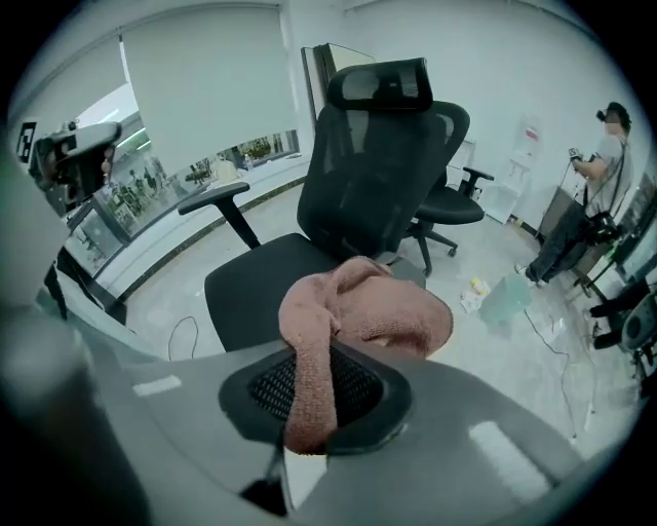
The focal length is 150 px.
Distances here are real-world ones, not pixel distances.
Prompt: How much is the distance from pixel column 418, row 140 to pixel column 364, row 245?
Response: 328 mm

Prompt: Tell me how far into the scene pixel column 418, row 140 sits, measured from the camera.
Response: 299 mm

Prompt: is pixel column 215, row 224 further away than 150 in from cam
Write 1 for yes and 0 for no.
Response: 0

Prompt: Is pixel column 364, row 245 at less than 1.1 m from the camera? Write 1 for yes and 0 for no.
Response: 1

